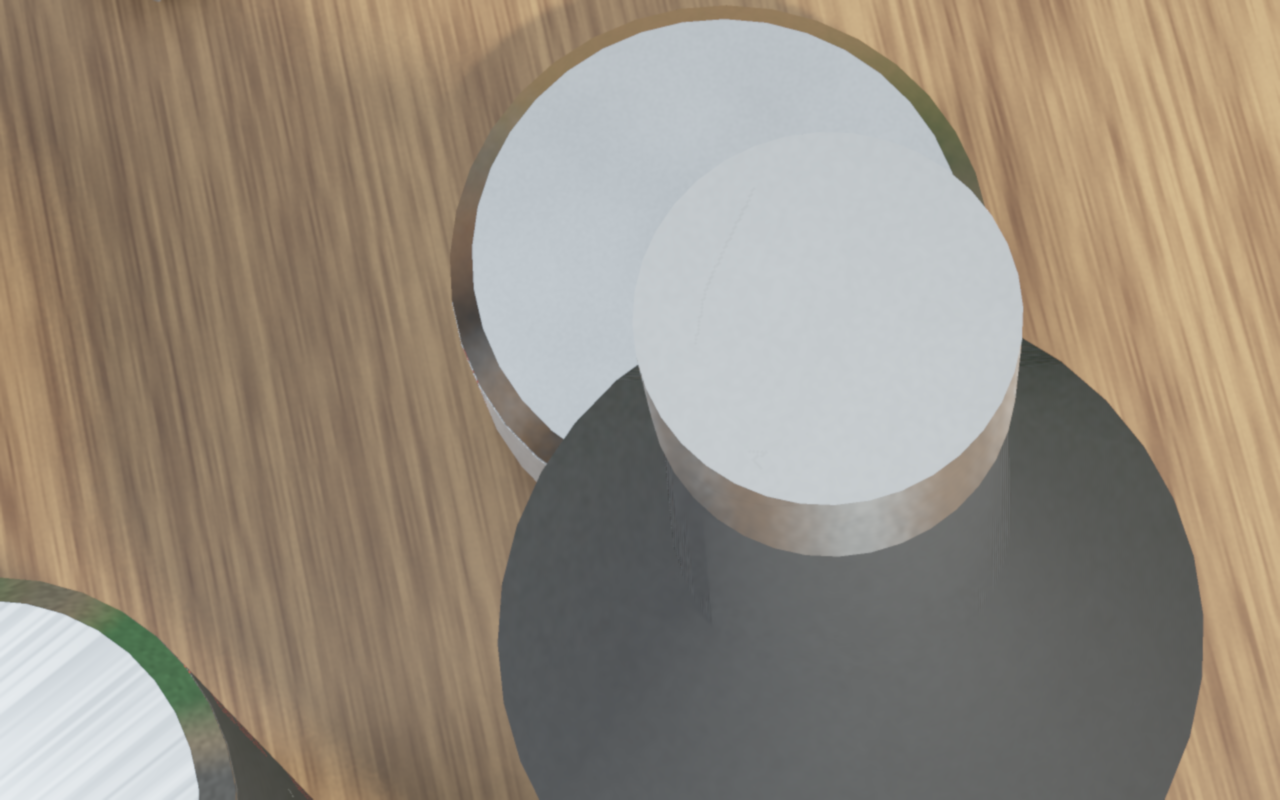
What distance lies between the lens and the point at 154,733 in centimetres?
45.3

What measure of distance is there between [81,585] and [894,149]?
331mm

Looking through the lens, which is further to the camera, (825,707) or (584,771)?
(584,771)

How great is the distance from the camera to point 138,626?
1.513 feet

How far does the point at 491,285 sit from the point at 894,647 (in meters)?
0.244

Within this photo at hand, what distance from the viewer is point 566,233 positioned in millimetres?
560

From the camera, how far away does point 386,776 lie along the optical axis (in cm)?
57.4

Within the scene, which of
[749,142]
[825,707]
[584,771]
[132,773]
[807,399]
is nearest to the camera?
[807,399]

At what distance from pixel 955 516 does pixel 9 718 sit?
19.6 centimetres

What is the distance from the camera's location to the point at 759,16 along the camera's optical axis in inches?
22.40

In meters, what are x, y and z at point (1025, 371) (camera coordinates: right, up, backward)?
(0.040, 0.003, -0.373)

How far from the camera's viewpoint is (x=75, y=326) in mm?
598

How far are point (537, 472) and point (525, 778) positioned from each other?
0.049 m

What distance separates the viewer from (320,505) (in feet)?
1.925

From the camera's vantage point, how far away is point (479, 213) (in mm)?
562

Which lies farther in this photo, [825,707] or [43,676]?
[43,676]

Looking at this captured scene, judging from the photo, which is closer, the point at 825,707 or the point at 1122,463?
the point at 825,707

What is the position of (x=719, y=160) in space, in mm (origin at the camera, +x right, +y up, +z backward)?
(12, 38, -561)

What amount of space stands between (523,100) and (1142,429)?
0.373ft

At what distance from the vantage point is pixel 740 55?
1.856 feet

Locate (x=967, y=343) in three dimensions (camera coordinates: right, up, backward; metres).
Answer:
(0.025, 0.004, -0.274)

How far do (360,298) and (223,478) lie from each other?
0.038m

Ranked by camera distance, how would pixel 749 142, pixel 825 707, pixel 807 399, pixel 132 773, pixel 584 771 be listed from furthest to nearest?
pixel 749 142 → pixel 132 773 → pixel 584 771 → pixel 825 707 → pixel 807 399
